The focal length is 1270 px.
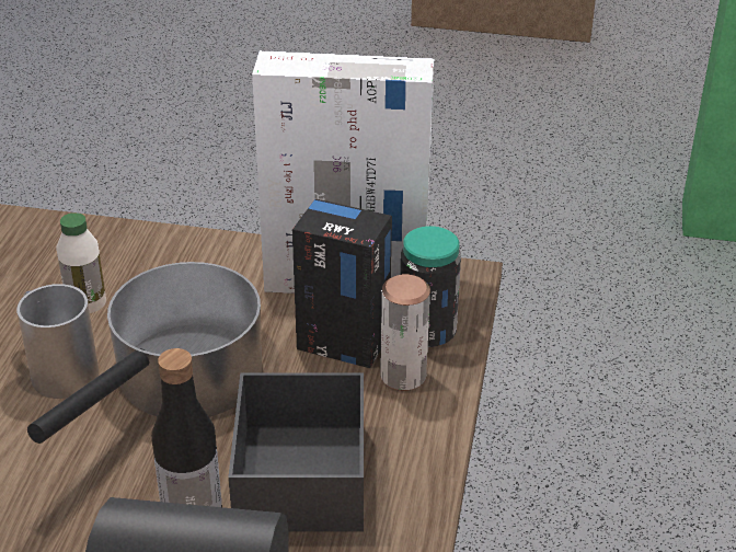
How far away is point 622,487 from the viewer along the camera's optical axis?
240.8 centimetres

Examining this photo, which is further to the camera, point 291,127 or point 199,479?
point 291,127

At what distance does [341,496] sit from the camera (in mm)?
1262

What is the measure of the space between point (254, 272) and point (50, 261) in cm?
26.6

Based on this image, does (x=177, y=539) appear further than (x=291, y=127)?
No

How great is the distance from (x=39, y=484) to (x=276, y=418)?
0.849 ft

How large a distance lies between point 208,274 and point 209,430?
33.7 cm

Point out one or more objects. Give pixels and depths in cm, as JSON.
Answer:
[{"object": "bin", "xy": [300, 443], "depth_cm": 139.0}, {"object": "box", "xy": [341, 280], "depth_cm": 142.8}, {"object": "mug", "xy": [58, 345], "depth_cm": 140.2}]

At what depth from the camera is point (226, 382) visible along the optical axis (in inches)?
55.43

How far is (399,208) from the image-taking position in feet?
4.959

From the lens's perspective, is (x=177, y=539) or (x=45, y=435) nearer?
(x=177, y=539)

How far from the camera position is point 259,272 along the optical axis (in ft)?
5.375

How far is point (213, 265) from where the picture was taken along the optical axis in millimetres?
1491

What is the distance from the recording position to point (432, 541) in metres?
1.284

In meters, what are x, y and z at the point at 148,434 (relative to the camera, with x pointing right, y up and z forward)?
(-0.241, -0.174, 1.404)

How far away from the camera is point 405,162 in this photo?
147.2 cm

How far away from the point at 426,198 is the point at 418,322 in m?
0.175

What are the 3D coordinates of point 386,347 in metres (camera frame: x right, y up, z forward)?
(0.020, -0.081, 1.430)
